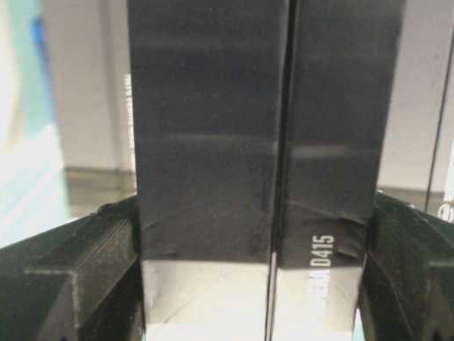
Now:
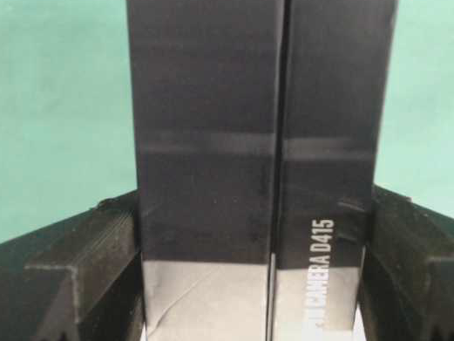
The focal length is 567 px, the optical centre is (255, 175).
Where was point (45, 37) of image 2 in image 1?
hidden
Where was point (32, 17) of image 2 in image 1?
hidden
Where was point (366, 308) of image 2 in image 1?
on the gripper
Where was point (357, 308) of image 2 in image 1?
moved
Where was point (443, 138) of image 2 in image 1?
out of view
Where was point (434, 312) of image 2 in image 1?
on the gripper
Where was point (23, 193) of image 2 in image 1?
out of view
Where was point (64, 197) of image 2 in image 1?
out of view
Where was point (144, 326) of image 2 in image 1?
moved
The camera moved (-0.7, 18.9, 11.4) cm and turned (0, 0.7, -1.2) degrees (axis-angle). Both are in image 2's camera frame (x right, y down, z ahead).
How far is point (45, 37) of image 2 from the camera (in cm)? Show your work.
Match in image 1: hidden, so can't triangulate
Depth by eye ~ 36.1 cm
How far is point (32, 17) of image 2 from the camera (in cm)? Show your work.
Match in image 1: hidden, so can't triangulate
Depth by eye ~ 35.6 cm
